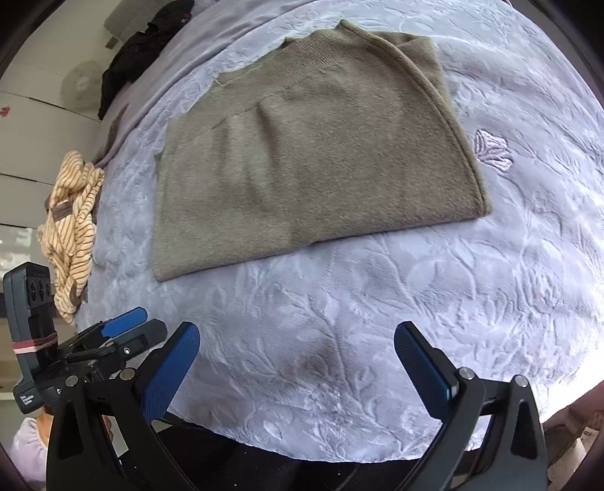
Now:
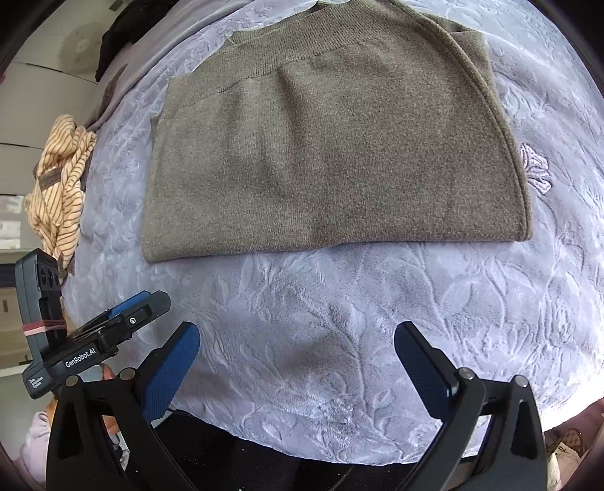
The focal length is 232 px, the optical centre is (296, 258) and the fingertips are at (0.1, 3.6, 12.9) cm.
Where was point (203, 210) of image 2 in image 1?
[203, 230]
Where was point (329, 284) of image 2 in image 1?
[307, 278]
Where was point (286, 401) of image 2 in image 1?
[279, 391]
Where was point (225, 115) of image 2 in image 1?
[217, 149]
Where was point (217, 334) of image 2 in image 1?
[217, 335]
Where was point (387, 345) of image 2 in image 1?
[360, 324]
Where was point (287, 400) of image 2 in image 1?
[280, 391]
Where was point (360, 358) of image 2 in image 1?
[336, 337]
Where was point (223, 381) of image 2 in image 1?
[225, 381]
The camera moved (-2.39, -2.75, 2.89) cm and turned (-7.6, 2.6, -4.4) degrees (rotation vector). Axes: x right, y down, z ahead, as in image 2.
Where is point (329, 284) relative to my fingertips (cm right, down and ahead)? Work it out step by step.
In image 1: (307, 278)
Lens distortion: small
With the camera's turn undone = (307, 278) rotated by (7.6, -2.6, 4.4) degrees = (296, 248)
Parallax in y = 248 - 284 = -36 px
Pixels from centre = 248 - 258 = -10 px
Depth = (focal length * move down - pixels from centre * move ahead) / parallax = (232 * (-2.75) - (-10) * 2.89) / (-36) = (-638 - (-28.9)) / (-36) = -609.1 / (-36) = 16.9 cm
Right of the camera = (x - centre x) * depth / focal length = (329 - 296) * 16.9 / 232 = 2.4 cm
Down from the camera = (y - centre y) * depth / focal length = (284 - 258) * 16.9 / 232 = 1.9 cm
From the fingertips = (right, down, depth) - fingertips = (2.4, 1.9, 16.9) - (0.1, 3.6, 12.9) = (2.3, -1.7, 4.0) cm
Would closing now pinch that exact spot? no
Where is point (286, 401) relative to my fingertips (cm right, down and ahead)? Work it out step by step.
In image 1: (279, 391)
Lens distortion: noticeable, but triangulation still works here
With the camera's turn undone = (279, 391) rotated by (7.6, -2.6, 4.4) degrees = (261, 351)
Parallax in y = 351 - 401 = -50 px
Pixels from centre = 351 - 258 = 93 px
Depth = (focal length * move down - pixels from centre * move ahead) / parallax = (232 * (-2.75) - 93 * 2.89) / (-50) = (-638 - 268.77) / (-50) = -906.77 / (-50) = 18.1 cm
Right of the camera ~ -0.9 cm
Down from the camera ~ 12.9 cm
From the fingertips = (right, down, depth) - fingertips = (-0.9, 12.9, 18.1) - (0.1, 3.6, 12.9) = (-1.0, 9.3, 5.2) cm
Would closing now pinch that exact spot? no
